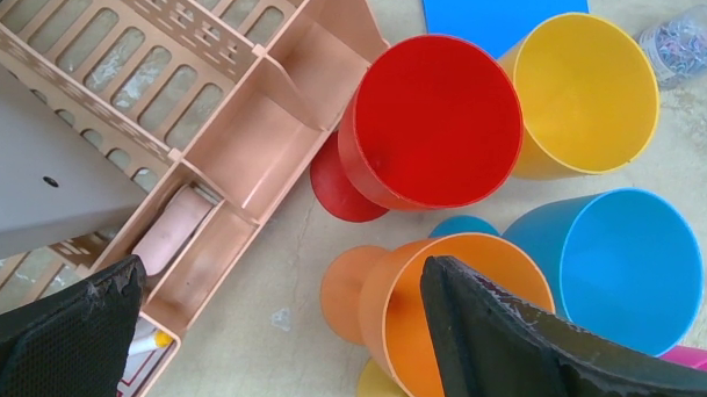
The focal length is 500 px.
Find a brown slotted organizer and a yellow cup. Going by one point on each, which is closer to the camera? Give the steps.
Brown slotted organizer: at (187, 33), depth ≈ 34.3 cm
Yellow cup: at (577, 66), depth ≈ 28.5 cm
Compare the depths: 28.5 < 34.3
Closer: yellow cup
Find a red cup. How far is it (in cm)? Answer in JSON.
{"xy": [419, 154], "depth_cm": 29.9}
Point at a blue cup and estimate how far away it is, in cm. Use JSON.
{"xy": [611, 244], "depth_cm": 28.5}
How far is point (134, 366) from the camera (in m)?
0.281
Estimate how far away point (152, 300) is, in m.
0.297
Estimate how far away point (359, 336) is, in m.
0.364
